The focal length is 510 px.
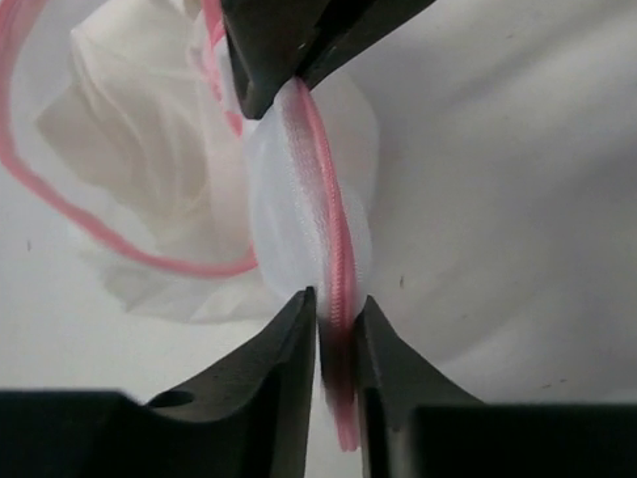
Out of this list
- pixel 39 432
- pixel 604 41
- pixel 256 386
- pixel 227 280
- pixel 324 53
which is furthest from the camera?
pixel 227 280

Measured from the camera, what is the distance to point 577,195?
227mm

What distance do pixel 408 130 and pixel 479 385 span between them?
5.51 inches

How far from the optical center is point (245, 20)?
97 mm

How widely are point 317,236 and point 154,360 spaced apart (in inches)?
11.41

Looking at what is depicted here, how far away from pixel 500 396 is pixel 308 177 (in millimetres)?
164

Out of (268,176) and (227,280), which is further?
(227,280)

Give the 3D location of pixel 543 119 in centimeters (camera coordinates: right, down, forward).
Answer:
(10.8, -5.8, 24.0)

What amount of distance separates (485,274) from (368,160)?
9.3cm

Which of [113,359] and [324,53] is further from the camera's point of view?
[113,359]

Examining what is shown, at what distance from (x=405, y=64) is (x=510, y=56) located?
5.9 cm

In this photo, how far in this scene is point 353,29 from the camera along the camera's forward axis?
0.371 ft

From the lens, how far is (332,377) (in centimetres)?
13.5

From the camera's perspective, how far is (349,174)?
0.288 metres

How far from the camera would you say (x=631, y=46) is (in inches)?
8.67

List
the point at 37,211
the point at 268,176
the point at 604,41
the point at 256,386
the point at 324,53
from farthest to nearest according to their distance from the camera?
the point at 37,211
the point at 604,41
the point at 268,176
the point at 324,53
the point at 256,386

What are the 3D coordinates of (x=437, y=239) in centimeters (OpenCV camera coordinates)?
(6.2, 0.0, 26.5)

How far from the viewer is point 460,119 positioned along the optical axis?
26.4 cm

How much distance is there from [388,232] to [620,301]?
0.392ft

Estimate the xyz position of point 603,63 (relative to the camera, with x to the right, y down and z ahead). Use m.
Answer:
(0.131, -0.081, 0.226)

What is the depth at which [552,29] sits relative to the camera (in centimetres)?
24.1

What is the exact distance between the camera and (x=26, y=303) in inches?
19.43

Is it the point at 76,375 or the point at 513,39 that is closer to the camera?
the point at 513,39
